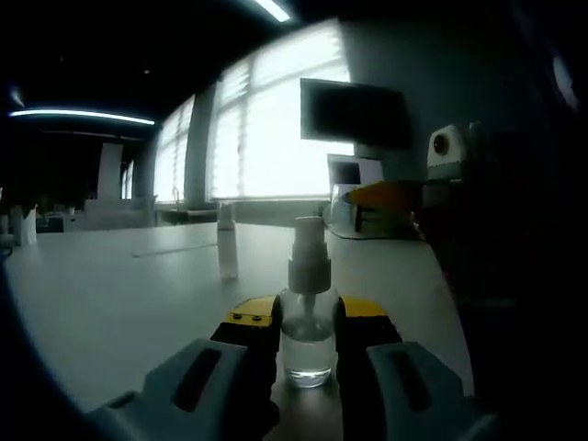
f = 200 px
larger camera distance the spot at 309,203 or the spot at 198,115 - the spot at 198,115
the spot at 157,243 camera distance - 51.3 cm
camera range to the spot at 314,342 - 8.8 cm
